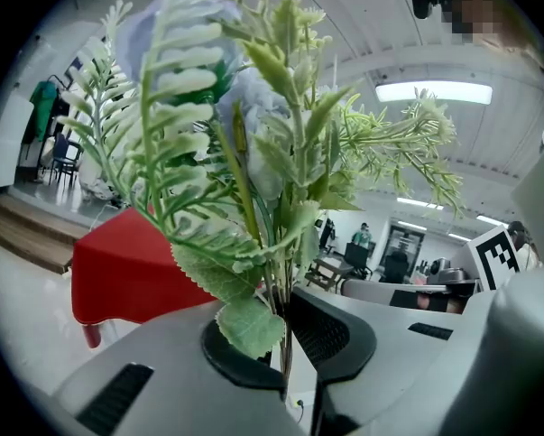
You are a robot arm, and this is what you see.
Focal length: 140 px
Give the depth of point (253, 245) relative to the camera. In inches, please. Roughly is fine.
about 3 in
What's the distance to point (216, 252) from the camera position (inches)? Roughly is fine.
about 3 in
Tell me the distance from the viewpoint to point (308, 210). In inches, please. Roughly is fine.
about 3 in
Need depth of point (195, 264) from the camera. In inches, please. Roughly is fine.
about 3 in
Taking depth into account, what's the distance between point (195, 264) and point (308, 210) (inches)? Roughly is fine.
about 3 in
